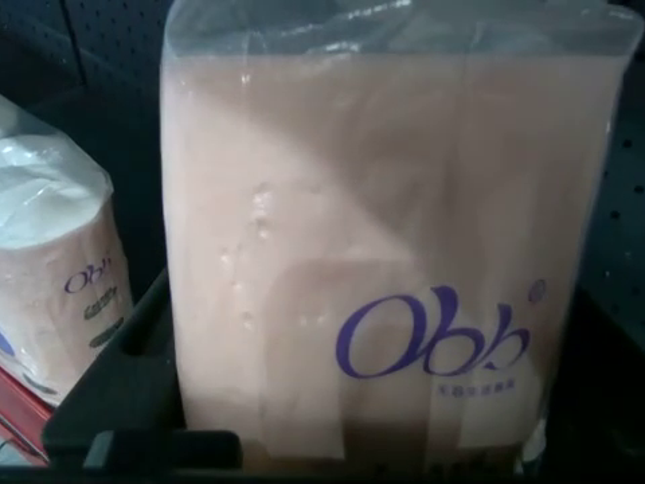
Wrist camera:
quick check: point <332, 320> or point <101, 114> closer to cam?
point <332, 320>

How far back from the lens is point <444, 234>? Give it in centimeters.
6.2

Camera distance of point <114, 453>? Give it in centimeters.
6.2

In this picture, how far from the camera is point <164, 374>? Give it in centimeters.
7.7

